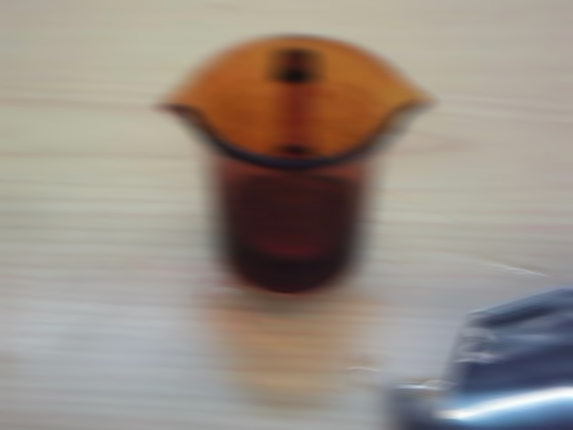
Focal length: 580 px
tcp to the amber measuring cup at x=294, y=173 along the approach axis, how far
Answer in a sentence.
It's 6.1 centimetres.
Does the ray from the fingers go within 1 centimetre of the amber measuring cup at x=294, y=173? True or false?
false
